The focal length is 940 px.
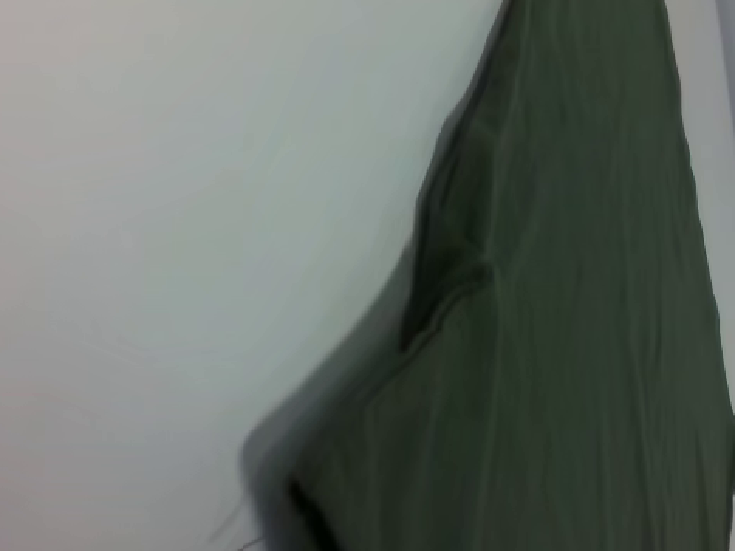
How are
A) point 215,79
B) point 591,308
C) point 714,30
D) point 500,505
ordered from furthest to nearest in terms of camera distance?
point 714,30 → point 591,308 → point 500,505 → point 215,79

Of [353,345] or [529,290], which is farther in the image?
[529,290]

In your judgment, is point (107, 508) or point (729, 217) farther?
point (729, 217)

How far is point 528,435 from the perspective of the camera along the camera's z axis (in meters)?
0.31

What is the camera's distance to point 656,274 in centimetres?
53.9

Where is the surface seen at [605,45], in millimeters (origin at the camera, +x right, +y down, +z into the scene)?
(112, -108, 456)

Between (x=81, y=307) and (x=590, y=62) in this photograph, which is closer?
(x=81, y=307)

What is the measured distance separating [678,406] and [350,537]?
0.43 m

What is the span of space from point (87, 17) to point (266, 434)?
0.08m

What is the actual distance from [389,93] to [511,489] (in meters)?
0.13

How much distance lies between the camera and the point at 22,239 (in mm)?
124

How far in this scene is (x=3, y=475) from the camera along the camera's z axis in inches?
4.63

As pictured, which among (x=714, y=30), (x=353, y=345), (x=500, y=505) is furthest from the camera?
(x=714, y=30)

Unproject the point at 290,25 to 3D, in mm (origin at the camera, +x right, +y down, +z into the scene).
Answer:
(-16, -50, 192)

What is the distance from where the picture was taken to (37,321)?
0.12 meters

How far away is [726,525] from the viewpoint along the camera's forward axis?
28.18 inches

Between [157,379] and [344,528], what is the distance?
0.185 ft

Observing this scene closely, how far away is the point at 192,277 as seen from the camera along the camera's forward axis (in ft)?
0.51

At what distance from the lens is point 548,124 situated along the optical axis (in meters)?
0.36

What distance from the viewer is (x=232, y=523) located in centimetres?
16.0

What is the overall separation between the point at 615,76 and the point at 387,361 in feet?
1.00

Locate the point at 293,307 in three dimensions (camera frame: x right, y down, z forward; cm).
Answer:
(-1.5, 0.6, 18.4)

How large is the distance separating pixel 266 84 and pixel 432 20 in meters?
0.10
